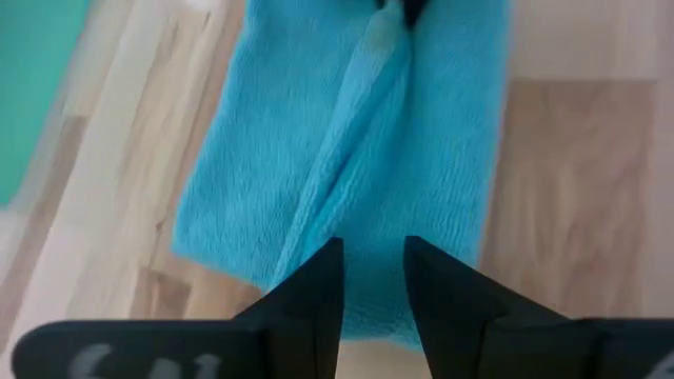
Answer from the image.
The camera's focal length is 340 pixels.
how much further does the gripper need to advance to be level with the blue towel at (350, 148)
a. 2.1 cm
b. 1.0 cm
a.
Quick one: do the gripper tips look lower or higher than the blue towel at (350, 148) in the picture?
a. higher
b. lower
b.
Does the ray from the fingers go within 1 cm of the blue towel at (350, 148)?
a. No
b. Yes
a.
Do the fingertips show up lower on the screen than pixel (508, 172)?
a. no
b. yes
b.
